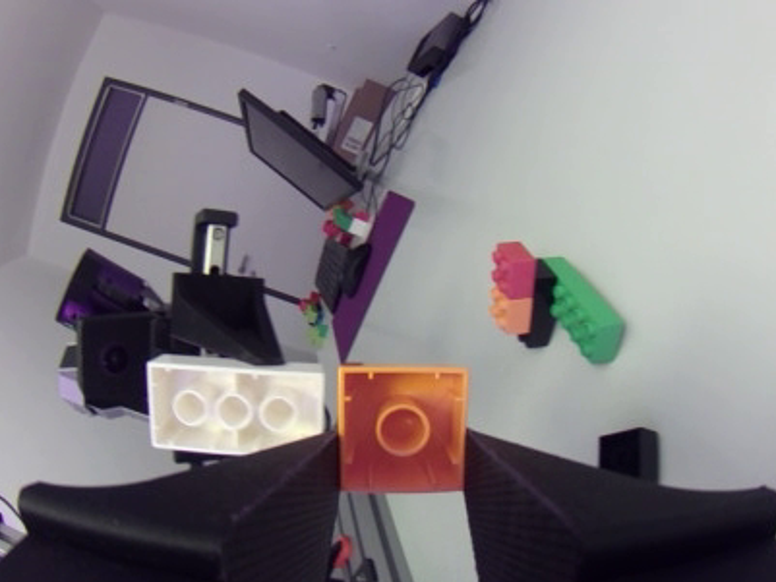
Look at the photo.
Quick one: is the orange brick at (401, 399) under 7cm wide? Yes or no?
yes
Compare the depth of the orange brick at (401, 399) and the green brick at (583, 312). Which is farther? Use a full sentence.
Between the orange brick at (401, 399) and the green brick at (583, 312), the more distant from the lens is the green brick.
